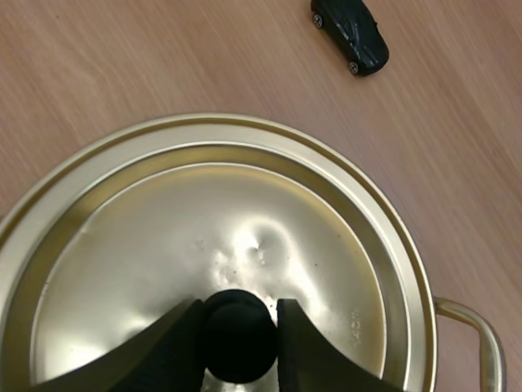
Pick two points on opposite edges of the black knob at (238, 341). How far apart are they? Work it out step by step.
Actual size ≈ 3.0 cm
Opposite edges: (238, 289), (238, 383)
Size in pixels = 383 - 289 = 94 px
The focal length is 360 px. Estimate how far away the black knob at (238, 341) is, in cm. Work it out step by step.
Distance = focal length × actual size / size in pixels = 360 × 3.0 / 94 = 11.5 cm
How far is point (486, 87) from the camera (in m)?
0.287
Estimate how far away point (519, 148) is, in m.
0.286
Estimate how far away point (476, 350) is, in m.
0.244
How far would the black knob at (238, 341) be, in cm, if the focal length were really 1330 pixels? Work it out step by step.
Distance = focal length × actual size / size in pixels = 1330 × 3.0 / 94 = 42.4 cm
